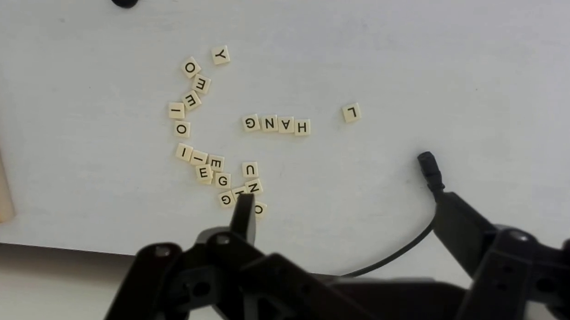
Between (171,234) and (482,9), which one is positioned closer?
(482,9)

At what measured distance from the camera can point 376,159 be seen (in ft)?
1.32

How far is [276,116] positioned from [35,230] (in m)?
0.36

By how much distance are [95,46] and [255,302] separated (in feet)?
1.33

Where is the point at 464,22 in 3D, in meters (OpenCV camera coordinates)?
(0.193, -0.148, 0.365)

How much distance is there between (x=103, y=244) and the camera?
1.479 ft

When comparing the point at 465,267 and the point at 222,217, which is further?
the point at 222,217

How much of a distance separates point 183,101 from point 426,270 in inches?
14.50

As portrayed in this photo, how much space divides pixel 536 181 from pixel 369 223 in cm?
19.7

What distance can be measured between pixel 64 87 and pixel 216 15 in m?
0.21

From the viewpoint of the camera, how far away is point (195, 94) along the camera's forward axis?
39.6 centimetres

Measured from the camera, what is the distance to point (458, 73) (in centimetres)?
37.6

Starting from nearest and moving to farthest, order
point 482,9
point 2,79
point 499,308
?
point 499,308 < point 482,9 < point 2,79

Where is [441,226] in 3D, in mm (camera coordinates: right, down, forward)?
(72, 31, 155)

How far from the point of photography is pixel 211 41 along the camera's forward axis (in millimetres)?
385

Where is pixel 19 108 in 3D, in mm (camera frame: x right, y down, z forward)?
(-328, -64, 418)

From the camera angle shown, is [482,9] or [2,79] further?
[2,79]

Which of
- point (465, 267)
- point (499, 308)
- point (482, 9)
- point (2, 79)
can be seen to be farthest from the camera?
point (2, 79)

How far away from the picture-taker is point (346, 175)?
40.8 centimetres

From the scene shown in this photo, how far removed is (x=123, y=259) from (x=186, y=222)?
13.9 centimetres

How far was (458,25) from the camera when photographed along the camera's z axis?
0.37m

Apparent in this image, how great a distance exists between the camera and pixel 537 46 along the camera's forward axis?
1.195 feet

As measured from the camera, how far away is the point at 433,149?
0.40 metres
